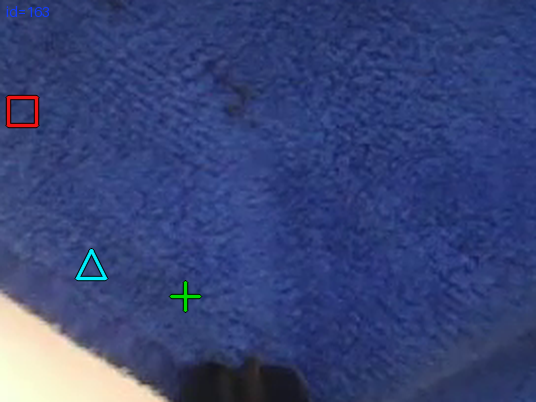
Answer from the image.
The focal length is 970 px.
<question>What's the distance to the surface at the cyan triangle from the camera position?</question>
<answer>~4.8 inches.</answer>
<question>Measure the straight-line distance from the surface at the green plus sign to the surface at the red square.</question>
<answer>~1.2 inches.</answer>
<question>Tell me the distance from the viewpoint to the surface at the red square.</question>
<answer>~4.8 inches.</answer>
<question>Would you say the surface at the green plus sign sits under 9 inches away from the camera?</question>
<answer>Yep.</answer>
